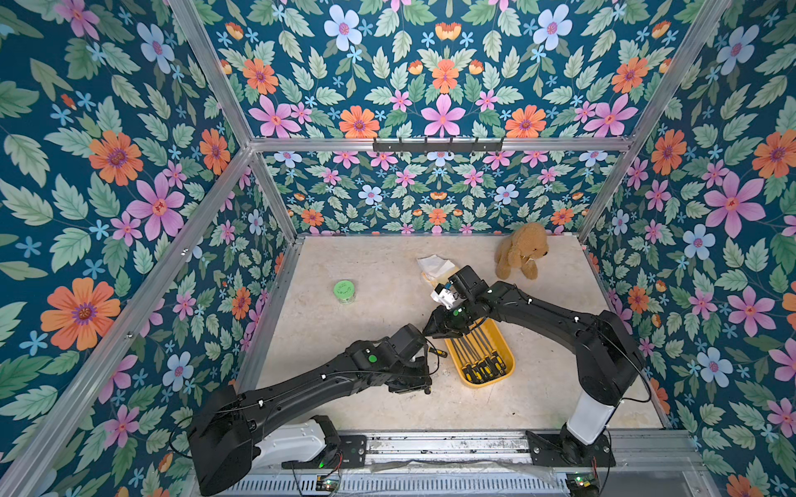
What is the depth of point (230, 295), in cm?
90.7
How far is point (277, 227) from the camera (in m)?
1.184
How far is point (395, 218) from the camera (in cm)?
120.9
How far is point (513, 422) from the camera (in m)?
0.805
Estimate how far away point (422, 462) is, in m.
0.739
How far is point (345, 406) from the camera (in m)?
0.827
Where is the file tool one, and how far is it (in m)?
(498, 361), 0.887 m
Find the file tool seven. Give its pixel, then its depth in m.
(467, 367), 0.877 m
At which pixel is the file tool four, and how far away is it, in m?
(484, 365), 0.871 m
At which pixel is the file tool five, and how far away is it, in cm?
(477, 366), 87.7 cm
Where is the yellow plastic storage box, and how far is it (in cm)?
(503, 352), 88.5 cm
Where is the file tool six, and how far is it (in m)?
(474, 367), 0.877 m
